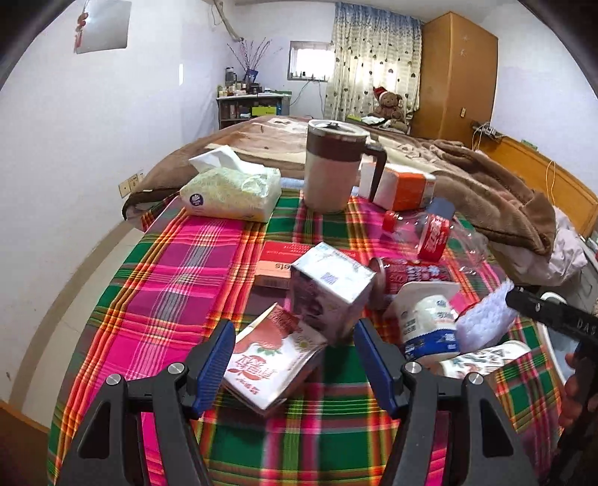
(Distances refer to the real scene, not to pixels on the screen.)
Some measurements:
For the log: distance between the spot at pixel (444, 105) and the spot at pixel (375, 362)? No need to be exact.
~222 cm
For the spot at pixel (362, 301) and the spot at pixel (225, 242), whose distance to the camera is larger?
My answer is the spot at pixel (225, 242).
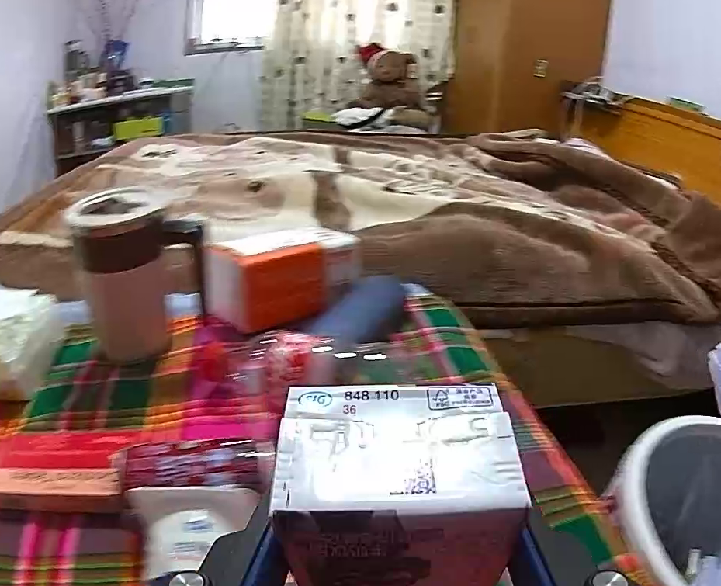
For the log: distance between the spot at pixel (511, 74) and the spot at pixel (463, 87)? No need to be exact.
~44 cm
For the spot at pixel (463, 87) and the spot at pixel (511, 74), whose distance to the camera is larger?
My answer is the spot at pixel (463, 87).
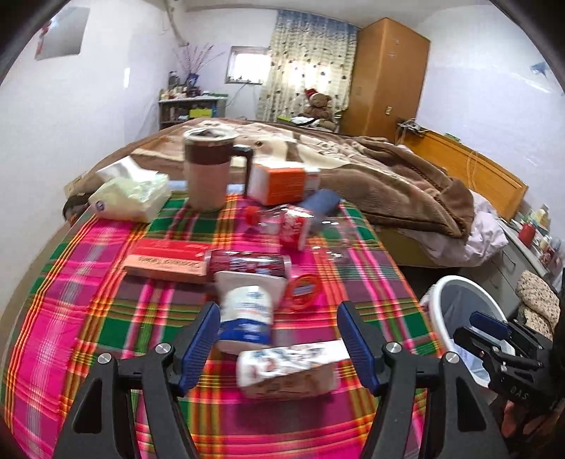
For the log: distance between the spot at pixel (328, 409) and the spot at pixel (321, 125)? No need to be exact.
~253 cm
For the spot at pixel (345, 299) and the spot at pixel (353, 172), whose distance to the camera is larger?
My answer is the spot at pixel (353, 172).
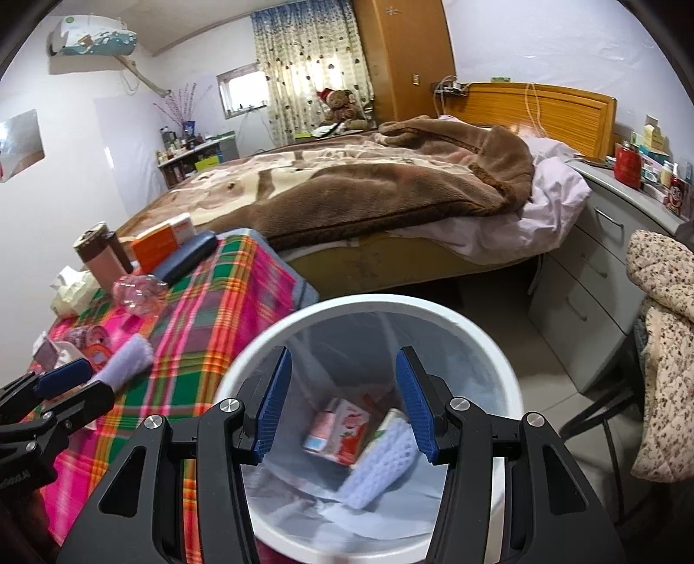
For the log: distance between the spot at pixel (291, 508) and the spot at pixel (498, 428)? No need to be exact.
~21 cm
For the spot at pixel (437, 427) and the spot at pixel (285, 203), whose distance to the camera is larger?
My answer is the spot at pixel (285, 203).
